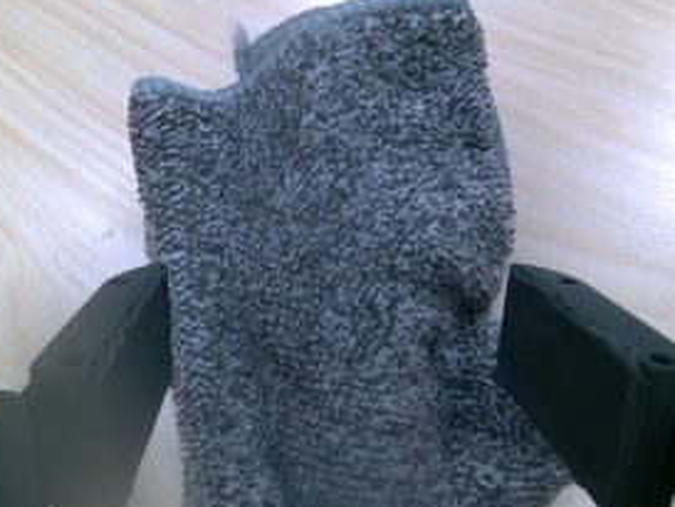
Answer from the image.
### Let me know whether the surface at <320, 97> is farther from the camera than 0.2 m. Return a boolean.
false

### Let me know whether the cloth at <335, 157> is farther from the camera than 0.29 m. Return a boolean.
false

### Let me know whether the surface at <631, 332> is farther from the camera than 0.04 m. Return a boolean.
true

### Let me know whether the surface at <75, 169> is farther from the camera than 0.25 m. Return a boolean.
false

### Let me know whether the surface at <263, 290> is farther from the camera than 0.05 m. Return a boolean.
true

### Let me know whether the surface at <557, 129> is farther from the camera than 0.1 m. Return a boolean.
true

### From this vantage point, how far off is the surface at <446, 268> (m)? Reply in plain English.
It's about 0.118 m away.

### i need the depth for the surface at <394, 45>
Use m. Reply in plain English.
Looks like 0.130 m.

